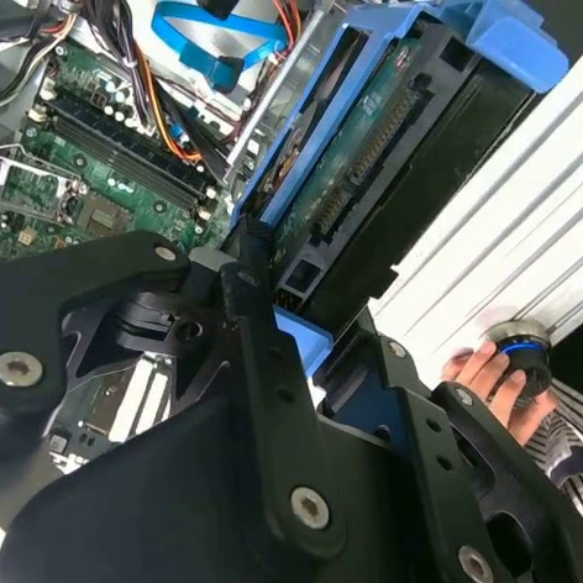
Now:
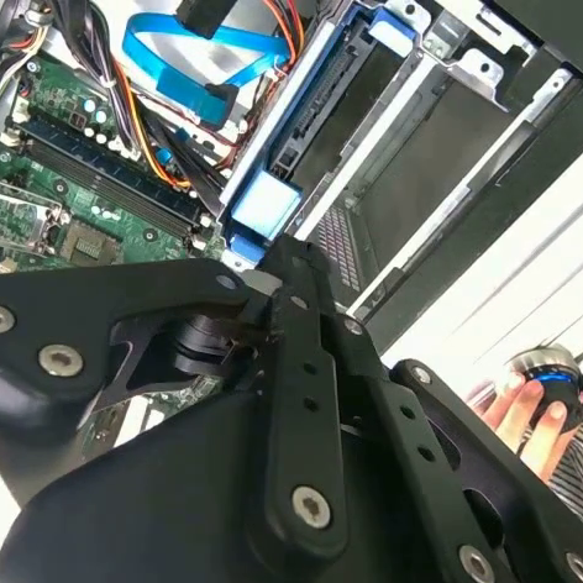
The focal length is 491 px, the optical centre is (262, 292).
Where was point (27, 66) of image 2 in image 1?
[56, 49]
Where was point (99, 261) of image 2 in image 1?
[112, 230]
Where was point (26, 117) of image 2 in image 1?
[53, 95]
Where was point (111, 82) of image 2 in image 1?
[133, 62]
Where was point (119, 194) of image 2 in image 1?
[133, 168]
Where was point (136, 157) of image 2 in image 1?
[150, 133]
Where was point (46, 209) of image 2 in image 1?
[66, 180]
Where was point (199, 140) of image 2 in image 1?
[206, 120]
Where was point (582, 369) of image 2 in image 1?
[552, 340]
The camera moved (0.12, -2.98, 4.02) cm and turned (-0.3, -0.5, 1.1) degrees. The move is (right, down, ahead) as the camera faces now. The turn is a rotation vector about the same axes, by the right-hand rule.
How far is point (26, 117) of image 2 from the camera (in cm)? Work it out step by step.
In image 1: (53, 95)
Lens distortion: small
Corrected for the turn = (53, 95) rotated by (0.3, 0.5, -1.1) degrees = (54, 97)
Disparity in x = 54 - 26 = 28 px
Pixels from centre = 54 - 262 = -208 px
Depth = (focal length × move right - pixels from centre × move ahead) / disparity = (491 × 0.12 - (-208) × 4.02) / 28 = (58.92 - (-836.16)) / 28 = 895.08 / 28 = 32.0 cm
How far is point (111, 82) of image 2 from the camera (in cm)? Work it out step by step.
In image 1: (133, 62)
Lens distortion: small
Corrected for the turn = (133, 62) rotated by (0.3, 0.5, -1.1) degrees = (133, 62)
Disparity in x = 133 - 111 = 22 px
Pixels from centre = 133 - 262 = -129 px
Depth = (focal length × move right - pixels from centre × move ahead) / disparity = (491 × 0.12 - (-129) × 4.02) / 22 = (58.92 - (-518.58)) / 22 = 577.5 / 22 = 26.2 cm
